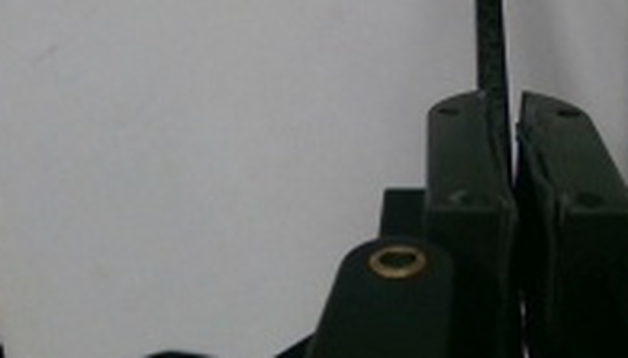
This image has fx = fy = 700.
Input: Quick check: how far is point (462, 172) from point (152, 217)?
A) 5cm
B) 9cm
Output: B) 9cm
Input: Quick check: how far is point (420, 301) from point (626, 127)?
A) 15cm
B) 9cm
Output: B) 9cm
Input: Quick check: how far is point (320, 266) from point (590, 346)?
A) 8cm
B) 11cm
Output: A) 8cm
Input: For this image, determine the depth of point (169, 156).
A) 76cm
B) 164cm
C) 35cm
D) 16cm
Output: D) 16cm
